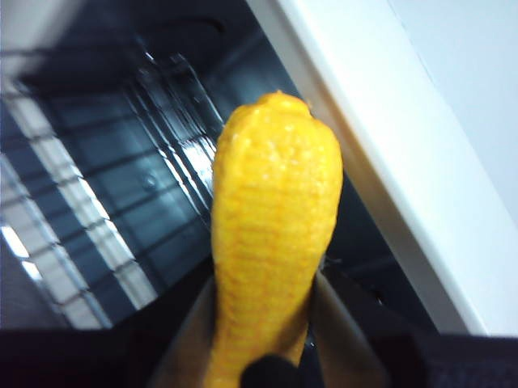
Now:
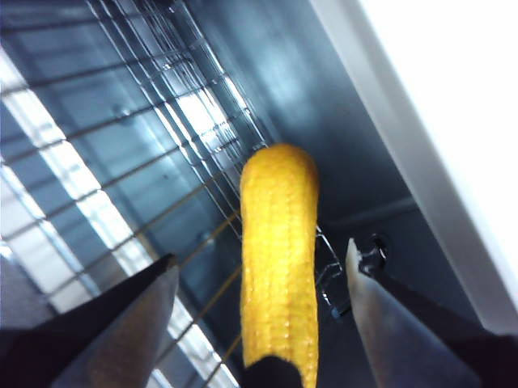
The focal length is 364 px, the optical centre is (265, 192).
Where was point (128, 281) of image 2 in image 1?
on the gripper
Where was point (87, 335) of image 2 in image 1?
on the gripper
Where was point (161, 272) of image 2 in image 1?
on the gripper
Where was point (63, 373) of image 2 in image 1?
on the gripper
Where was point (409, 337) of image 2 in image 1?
on the gripper
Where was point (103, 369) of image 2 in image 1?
on the gripper
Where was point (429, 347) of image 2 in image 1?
on the gripper
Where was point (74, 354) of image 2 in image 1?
on the gripper
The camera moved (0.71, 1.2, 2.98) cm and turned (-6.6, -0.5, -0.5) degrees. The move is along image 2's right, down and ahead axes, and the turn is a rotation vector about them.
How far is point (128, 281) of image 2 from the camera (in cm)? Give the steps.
Same point in image 1: it moves with the camera, so can't triangulate
Depth by eye ≈ 10.4 cm
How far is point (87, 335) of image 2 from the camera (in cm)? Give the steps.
Same point in image 1: it moves with the camera, so can't triangulate
Depth by eye ≈ 7.6 cm
